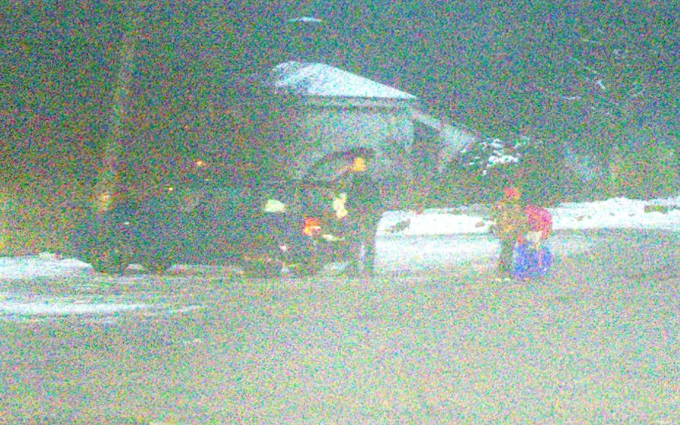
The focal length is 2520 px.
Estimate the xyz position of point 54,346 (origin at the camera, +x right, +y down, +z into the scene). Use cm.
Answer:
(-243, 113, 2169)

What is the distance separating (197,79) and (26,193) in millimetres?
4610

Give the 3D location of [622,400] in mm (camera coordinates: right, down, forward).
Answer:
(1867, 1233, 16639)

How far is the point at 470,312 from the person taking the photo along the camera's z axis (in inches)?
1126

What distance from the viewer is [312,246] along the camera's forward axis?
3666 cm

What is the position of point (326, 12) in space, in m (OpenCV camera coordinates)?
(-0.23, -3.35, 42.45)

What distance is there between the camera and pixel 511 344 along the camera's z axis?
911 inches

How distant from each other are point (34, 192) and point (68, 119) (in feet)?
13.4

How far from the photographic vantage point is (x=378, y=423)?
14864 millimetres

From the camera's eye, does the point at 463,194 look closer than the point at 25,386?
No

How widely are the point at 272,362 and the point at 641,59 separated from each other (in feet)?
162

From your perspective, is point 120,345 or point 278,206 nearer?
point 120,345

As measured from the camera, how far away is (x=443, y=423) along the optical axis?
590 inches

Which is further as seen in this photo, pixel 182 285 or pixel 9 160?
pixel 9 160

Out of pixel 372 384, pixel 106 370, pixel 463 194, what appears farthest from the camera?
pixel 463 194

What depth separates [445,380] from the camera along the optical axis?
18.8 m

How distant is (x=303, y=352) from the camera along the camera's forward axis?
2135 cm

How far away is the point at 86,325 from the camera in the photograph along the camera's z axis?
25499 mm

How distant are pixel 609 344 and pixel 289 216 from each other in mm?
14418

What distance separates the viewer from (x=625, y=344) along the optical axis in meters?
22.5

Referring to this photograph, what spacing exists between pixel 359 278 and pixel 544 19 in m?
34.2

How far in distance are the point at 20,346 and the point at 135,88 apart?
20.1 meters

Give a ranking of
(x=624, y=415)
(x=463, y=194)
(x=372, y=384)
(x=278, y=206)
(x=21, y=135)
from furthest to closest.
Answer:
1. (x=463, y=194)
2. (x=21, y=135)
3. (x=278, y=206)
4. (x=372, y=384)
5. (x=624, y=415)
